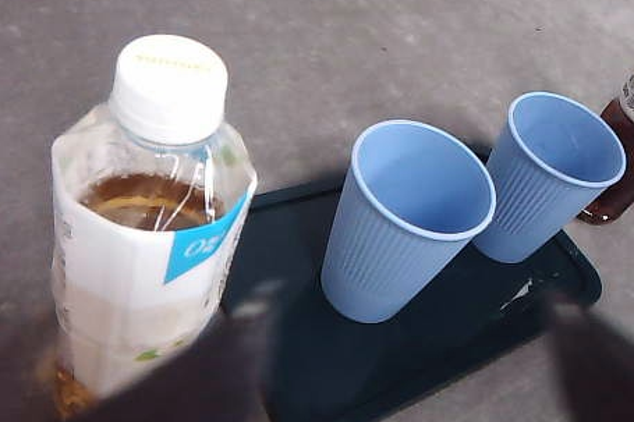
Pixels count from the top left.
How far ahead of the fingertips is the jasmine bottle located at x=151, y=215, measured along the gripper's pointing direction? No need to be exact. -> 3 inches
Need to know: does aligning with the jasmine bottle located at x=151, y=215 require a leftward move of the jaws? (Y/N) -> Y
